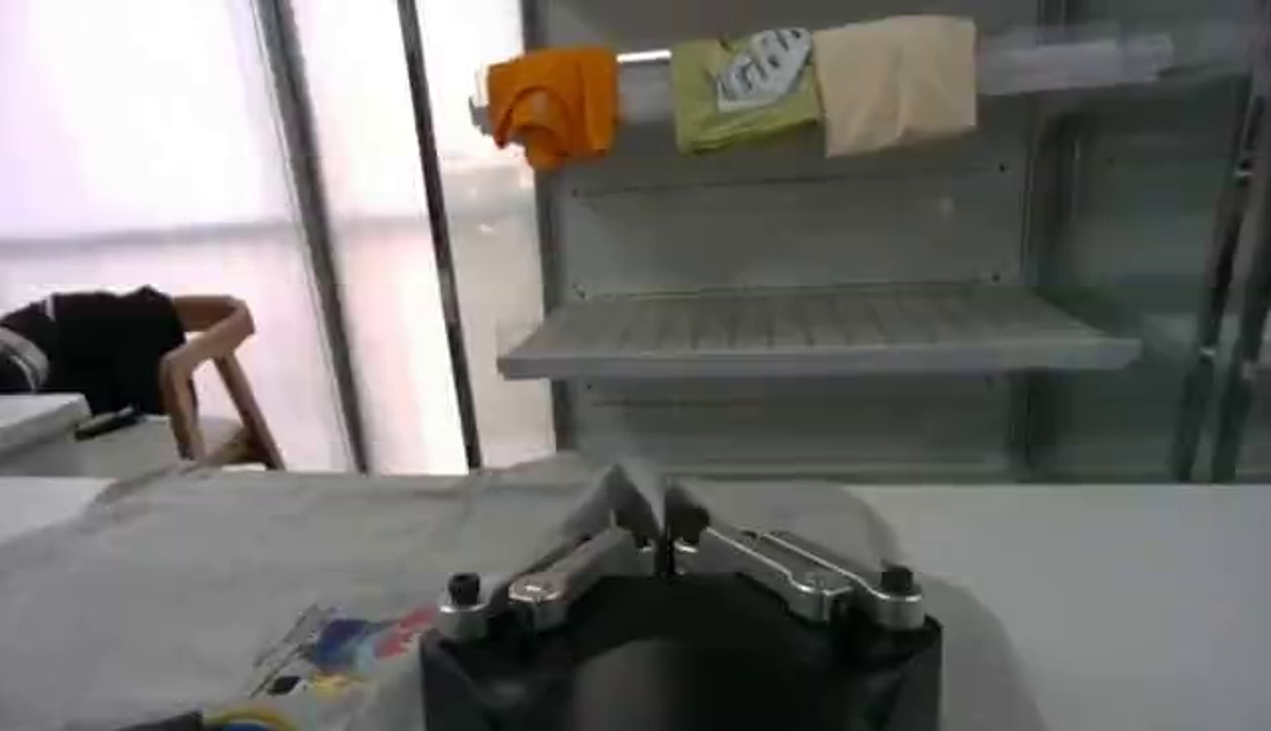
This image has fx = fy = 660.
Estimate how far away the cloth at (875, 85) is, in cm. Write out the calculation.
True span: about 18.8 cm
Endpoints: (821, 93), (974, 72)
Span in pixels = sqrt((974 - 821)^2 + (93 - 72)^2) = 154 px
Distance from the camera = focal length * true span / span in pixels = 660 * 18.8 / 154 = 80.6 cm
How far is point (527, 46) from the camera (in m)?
1.247
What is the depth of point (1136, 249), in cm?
90.9
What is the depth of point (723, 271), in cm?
129.5
